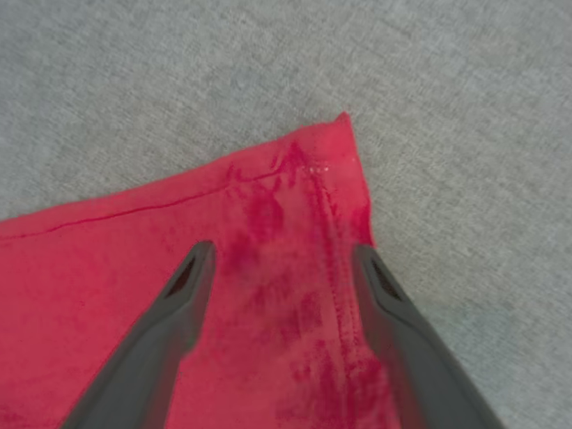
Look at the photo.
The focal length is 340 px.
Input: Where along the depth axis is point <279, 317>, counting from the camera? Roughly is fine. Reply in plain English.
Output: Point <279, 317> is at a depth of 5 in.
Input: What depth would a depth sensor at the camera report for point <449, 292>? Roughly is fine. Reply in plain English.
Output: Point <449, 292> appears at a camera distance of 5 in.
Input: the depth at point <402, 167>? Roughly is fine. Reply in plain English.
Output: In this image, the depth of point <402, 167> is roughly 5 in.
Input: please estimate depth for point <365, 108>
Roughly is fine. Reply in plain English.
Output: In this image, the depth of point <365, 108> is roughly 5 in.
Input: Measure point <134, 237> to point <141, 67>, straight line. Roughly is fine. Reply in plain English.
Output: From point <134, 237> to point <141, 67> it is 2 in.
